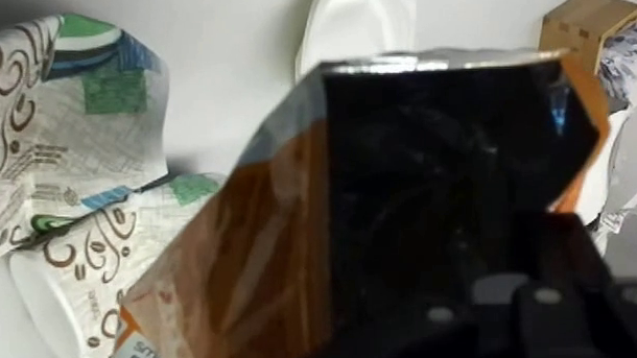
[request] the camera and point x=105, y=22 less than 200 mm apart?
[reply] no
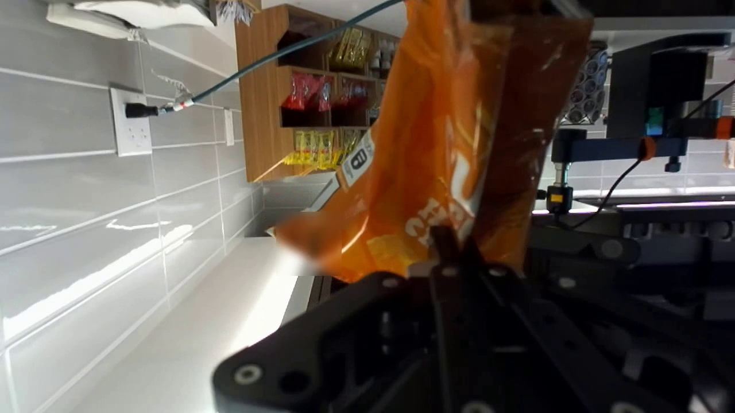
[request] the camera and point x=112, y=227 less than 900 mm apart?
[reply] yes
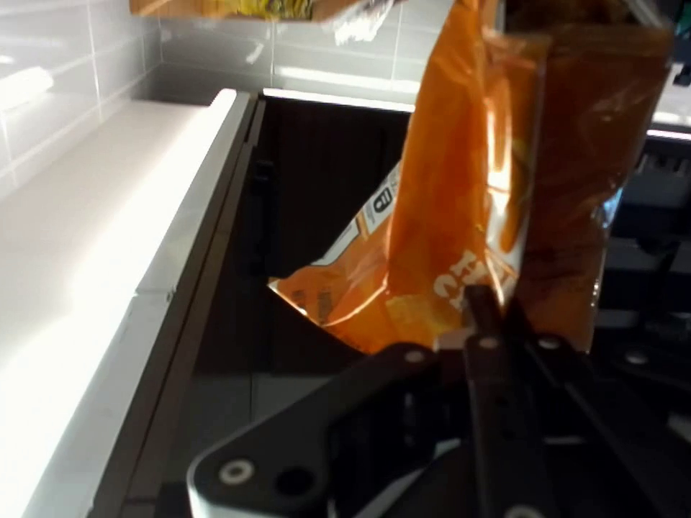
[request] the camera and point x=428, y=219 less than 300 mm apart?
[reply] yes
